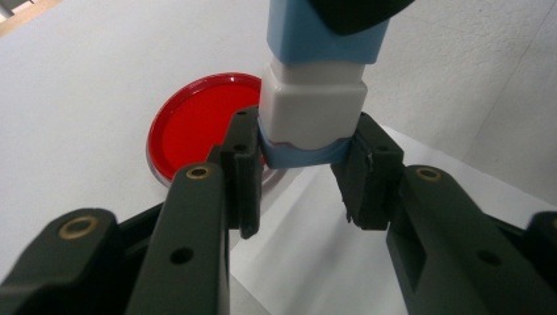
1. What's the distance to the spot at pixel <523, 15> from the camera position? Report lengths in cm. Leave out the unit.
17.7
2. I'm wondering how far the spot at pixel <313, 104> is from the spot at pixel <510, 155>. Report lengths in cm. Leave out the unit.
11.0
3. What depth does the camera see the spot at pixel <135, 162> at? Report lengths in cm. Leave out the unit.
16.3
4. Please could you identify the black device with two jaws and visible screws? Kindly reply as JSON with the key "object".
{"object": "gripper"}
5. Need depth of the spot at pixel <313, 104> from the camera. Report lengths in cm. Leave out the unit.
8.0
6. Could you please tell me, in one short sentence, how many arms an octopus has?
An octopus has eight arms.
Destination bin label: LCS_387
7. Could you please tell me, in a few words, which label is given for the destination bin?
LCS_387
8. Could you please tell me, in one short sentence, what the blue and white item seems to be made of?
It seems to be made of plastic.
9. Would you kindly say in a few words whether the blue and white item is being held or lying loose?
Being held
